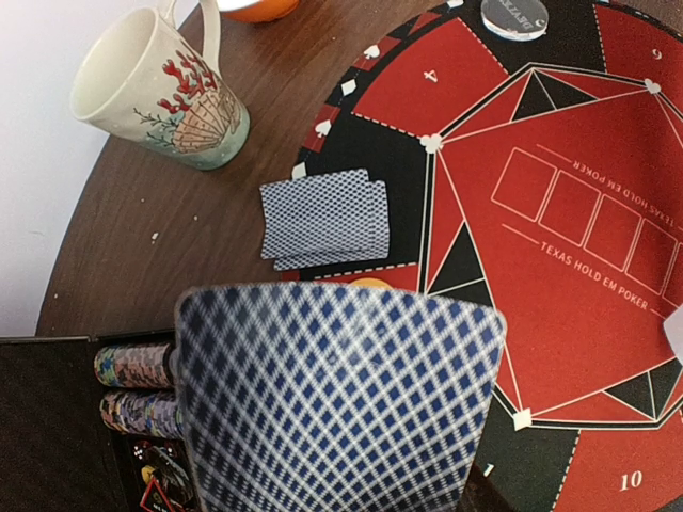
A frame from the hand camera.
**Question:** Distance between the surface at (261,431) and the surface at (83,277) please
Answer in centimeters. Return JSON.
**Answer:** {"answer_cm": 42}

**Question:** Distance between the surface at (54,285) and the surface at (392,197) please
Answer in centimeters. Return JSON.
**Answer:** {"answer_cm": 45}

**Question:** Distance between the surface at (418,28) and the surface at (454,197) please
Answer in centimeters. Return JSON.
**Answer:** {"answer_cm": 16}

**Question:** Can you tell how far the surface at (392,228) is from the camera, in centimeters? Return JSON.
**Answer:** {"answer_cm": 25}

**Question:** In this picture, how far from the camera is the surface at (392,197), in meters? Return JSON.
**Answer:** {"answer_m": 0.25}

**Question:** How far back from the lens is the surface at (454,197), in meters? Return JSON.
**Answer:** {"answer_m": 0.24}

